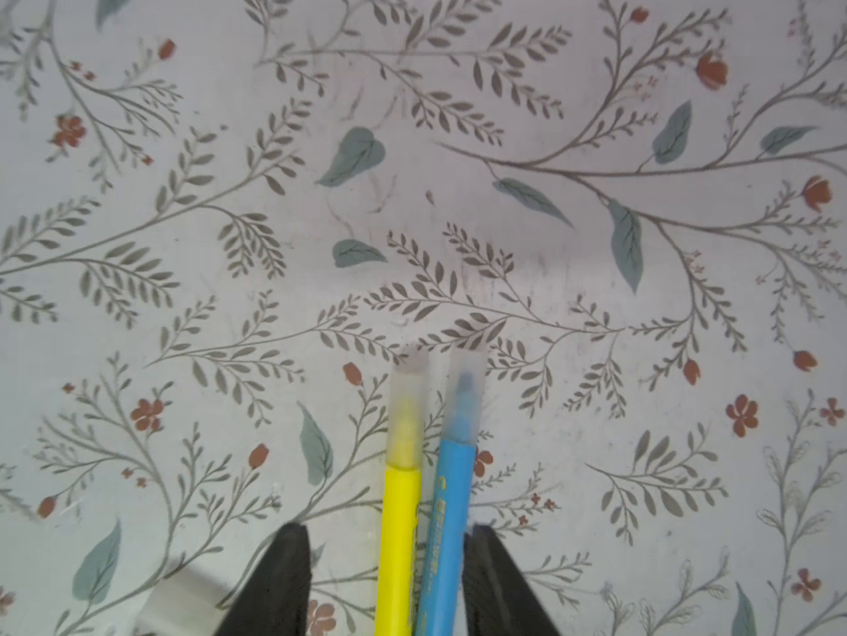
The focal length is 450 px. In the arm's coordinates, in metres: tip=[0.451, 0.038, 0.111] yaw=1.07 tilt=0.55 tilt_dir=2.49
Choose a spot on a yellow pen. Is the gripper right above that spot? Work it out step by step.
Yellow pen: pixel (402, 483)
Going straight down, the gripper lands at: (369, 442)
Error right in the image ≈ 0.013 m
Error up in the image ≈ -0.012 m
Image right, in the arm's axes = (cos(yaw), sin(yaw)) = (cos(1.07), sin(1.07)) = (0.480, 0.877)
Image up, in the arm's axes = (-sin(yaw), cos(yaw)) = (-0.877, 0.480)
Move = error right × image right + error up × image up = 0.013 × (0.480, 0.877) + (-0.012) × (-0.877, 0.480) = (0.017, 0.006) m
Goal = tip + move = (0.451, 0.038) + (0.017, 0.006) = (0.468, 0.044) m
Length of the move = √(0.017² + 0.006²) = 0.018 m
Lined up (within 0.02 m)? 0.018 < 0.02, so yes
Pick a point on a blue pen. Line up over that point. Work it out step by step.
Blue pen: pixel (442, 566)
Going straight down, the gripper lands at: (369, 442)
Error right in the image ≈ 0.030 m
Error up in the image ≈ -0.045 m
Image right, in the arm's axes = (cos(yaw), sin(yaw)) = (cos(1.07), sin(1.07)) = (0.480, 0.877)
Image up, in the arm's axes = (-sin(yaw), cos(yaw)) = (-0.877, 0.480)
Move = error right × image right + error up × image up = 0.030 × (0.480, 0.877) + (-0.045) × (-0.877, 0.480) = (0.054, 0.005) m
Goal = tip + move = (0.451, 0.038) + (0.054, 0.005) = (0.505, 0.043) m
Length of the move = √(0.054² + 0.005²) = 0.054 m
Lined up before the move (within 0.02 m)? 0.054 ≥ 0.02, so no
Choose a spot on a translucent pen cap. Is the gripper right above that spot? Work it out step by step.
Translucent pen cap: pixel (407, 408)
Going straight down, the gripper lands at: (369, 442)
Error right in the image ≈ 0.016 m
Error up in the image ≈ 0.015 m
Image right, in the arm's axes = (cos(yaw), sin(yaw)) = (cos(1.07), sin(1.07)) = (0.480, 0.877)
Image up, in the arm's axes = (-sin(yaw), cos(yaw)) = (-0.877, 0.480)
Move = error right × image right + error up × image up = 0.016 × (0.480, 0.877) + 0.015 × (-0.877, 0.480) = (-0.005, 0.021) m
Goal = tip + move = (0.451, 0.038) + (-0.005, 0.021) = (0.446, 0.059) m
Length of the move = √((-0.005)² + 0.021²) = 0.022 m
Lined up (within 0.02 m)? 0.022 ≥ 0.02, so no
